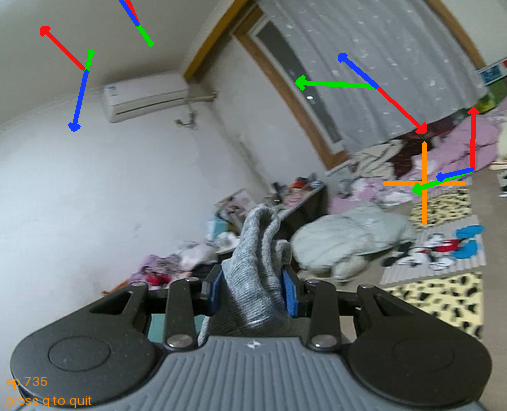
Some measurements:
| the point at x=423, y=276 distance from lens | 21.3 inches |
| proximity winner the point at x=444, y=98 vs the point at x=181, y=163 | the point at x=444, y=98 |
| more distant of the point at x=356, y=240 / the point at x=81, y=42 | the point at x=81, y=42 |
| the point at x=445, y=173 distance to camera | 36.2 inches |
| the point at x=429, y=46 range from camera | 36.2 inches |
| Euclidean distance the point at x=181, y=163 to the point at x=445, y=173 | 74.1 inches |
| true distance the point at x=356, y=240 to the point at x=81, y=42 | 79.3 inches |
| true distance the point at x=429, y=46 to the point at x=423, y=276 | 51.9 inches |
